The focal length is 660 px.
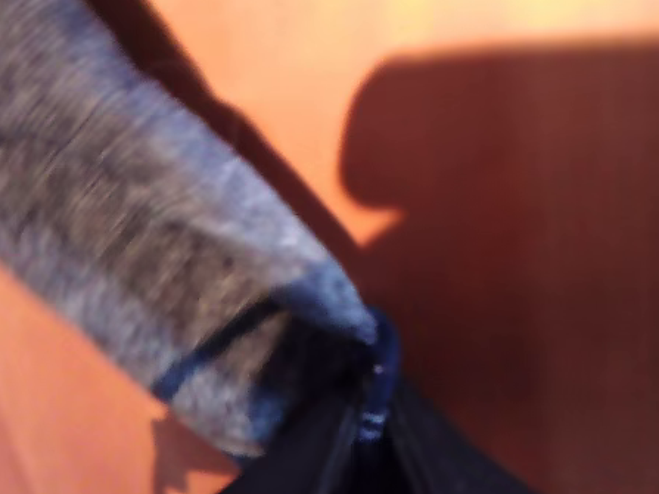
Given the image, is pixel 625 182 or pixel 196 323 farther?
pixel 196 323

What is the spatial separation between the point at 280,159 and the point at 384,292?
1.27 inches

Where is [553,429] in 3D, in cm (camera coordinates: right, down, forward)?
(4.3, 3.5, 12.6)

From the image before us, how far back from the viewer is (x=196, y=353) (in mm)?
129

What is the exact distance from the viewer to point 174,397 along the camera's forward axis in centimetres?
13.4

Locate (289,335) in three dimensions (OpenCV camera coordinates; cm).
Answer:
(-0.7, 1.6, 12.3)

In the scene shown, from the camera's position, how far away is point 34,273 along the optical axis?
0.14 meters

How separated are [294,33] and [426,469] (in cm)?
7.6

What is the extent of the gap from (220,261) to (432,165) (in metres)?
0.04

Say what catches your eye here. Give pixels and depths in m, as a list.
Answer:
- sock (89,218): 0.127 m

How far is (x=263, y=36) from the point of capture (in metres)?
0.12

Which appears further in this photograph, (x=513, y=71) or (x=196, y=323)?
(x=196, y=323)

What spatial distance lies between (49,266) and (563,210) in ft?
0.32

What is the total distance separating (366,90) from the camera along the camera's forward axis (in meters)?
0.12

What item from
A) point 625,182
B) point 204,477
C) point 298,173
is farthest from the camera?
point 204,477

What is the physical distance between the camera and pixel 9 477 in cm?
19.2

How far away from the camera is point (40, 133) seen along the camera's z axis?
12.5 centimetres

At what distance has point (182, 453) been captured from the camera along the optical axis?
0.538 ft
